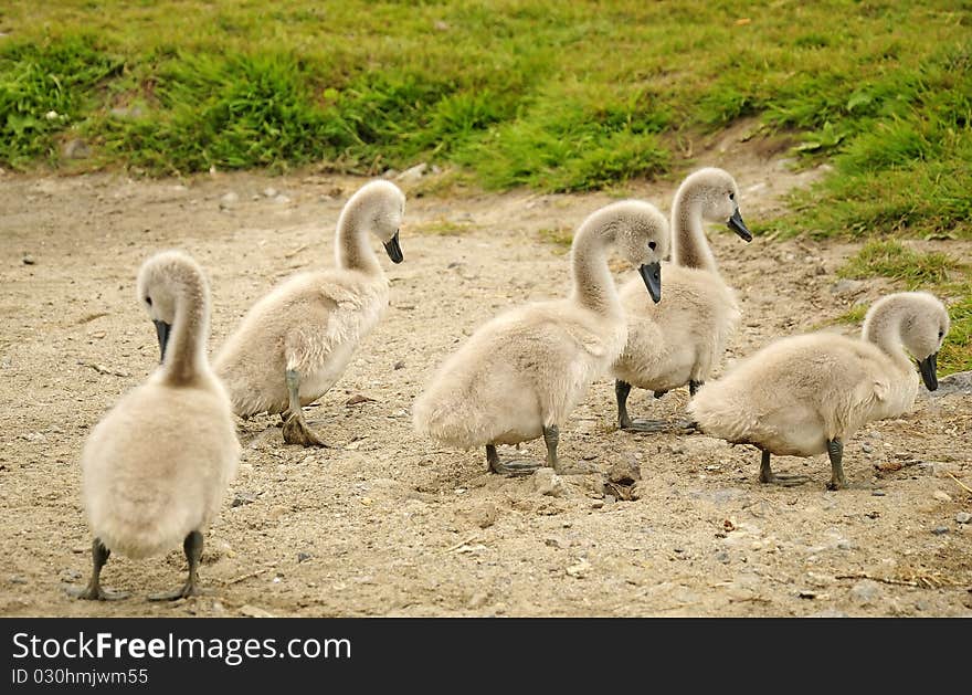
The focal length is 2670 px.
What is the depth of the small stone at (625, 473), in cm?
1207.8
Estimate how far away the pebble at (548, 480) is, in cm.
1181.2
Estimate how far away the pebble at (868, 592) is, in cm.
944.5
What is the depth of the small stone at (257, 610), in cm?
935.9
